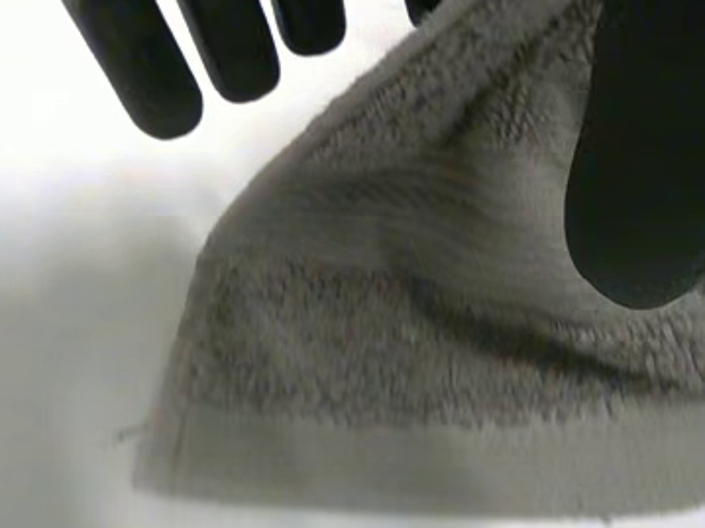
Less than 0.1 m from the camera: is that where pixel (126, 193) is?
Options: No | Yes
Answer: No
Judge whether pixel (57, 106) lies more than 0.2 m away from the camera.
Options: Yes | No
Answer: Yes
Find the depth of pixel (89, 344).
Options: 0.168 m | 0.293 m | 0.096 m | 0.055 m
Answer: 0.168 m
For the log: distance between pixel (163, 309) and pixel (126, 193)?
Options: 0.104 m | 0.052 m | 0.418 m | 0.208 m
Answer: 0.052 m
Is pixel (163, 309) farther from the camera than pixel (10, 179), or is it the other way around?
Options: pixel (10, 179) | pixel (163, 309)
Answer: pixel (10, 179)
